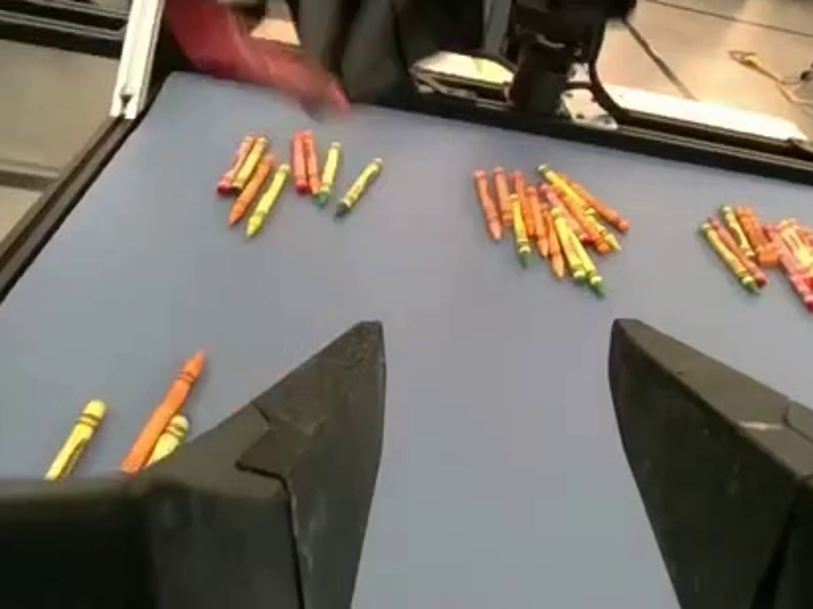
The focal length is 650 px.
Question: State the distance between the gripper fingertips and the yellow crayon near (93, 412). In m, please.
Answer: 0.261 m.

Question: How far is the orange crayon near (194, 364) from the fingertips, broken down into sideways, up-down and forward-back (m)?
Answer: Left 0.136 m; down 0.118 m; forward 0.195 m.

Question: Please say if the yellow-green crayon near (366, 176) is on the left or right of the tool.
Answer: Left.

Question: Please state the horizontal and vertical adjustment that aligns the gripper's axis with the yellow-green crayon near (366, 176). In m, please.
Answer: Left 0.067 m; down 0.071 m.

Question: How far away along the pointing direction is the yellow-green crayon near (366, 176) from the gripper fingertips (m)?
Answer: 0.406 m.

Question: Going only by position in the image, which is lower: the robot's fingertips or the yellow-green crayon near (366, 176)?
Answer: The robot's fingertips.

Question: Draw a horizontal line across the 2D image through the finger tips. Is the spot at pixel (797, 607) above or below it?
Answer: Below.

